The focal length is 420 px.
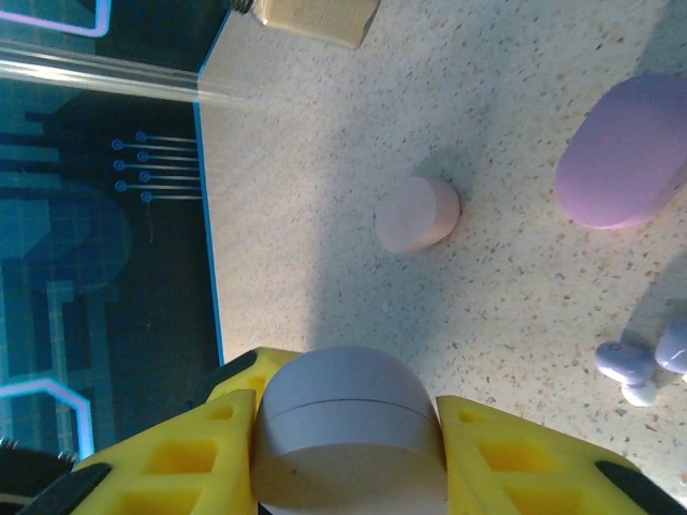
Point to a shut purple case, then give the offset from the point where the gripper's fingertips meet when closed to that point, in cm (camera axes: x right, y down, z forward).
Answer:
(627, 150), offset (10.3, -7.6, 6.1)

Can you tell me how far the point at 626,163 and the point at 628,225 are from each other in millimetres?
25

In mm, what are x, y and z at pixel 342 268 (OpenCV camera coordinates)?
(-2, 6, 372)

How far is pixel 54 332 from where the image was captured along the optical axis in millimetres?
637

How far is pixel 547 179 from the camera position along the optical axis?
207 millimetres

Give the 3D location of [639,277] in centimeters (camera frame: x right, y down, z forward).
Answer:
(12.4, 0.7, 17.6)

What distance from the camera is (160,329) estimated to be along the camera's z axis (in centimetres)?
71.9

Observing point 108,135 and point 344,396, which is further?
point 108,135

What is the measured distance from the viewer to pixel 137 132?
0.744 meters

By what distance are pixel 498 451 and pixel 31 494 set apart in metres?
0.143

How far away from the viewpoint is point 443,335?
0.274 m

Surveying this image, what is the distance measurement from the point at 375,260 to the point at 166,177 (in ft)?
1.876

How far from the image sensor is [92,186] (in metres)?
0.694

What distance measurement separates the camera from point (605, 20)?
18.1 centimetres

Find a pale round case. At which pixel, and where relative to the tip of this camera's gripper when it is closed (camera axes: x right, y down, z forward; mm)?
(350, 429), offset (0, -6, -21)

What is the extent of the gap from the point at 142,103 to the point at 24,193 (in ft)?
0.818

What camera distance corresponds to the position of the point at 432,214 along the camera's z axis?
0.796 ft

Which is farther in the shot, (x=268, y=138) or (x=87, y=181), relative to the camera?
(x=87, y=181)

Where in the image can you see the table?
(483, 279)

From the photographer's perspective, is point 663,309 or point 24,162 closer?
point 663,309
